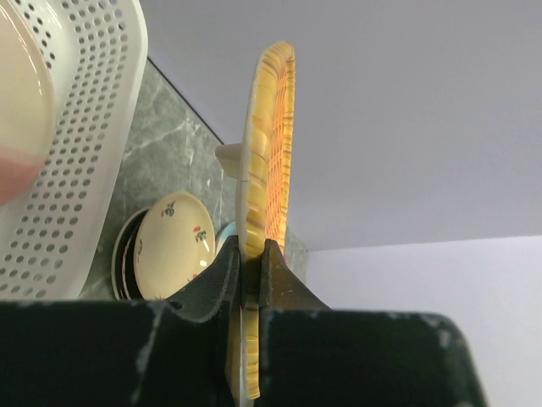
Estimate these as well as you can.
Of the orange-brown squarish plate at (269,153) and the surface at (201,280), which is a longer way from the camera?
orange-brown squarish plate at (269,153)
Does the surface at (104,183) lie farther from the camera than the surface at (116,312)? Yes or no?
yes
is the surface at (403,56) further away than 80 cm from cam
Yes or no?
no
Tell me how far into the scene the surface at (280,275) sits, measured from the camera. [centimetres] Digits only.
9.8
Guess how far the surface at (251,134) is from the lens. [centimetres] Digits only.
11.5
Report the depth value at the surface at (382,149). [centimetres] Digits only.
62.9
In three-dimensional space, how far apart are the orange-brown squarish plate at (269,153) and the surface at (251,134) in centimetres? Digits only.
0.9
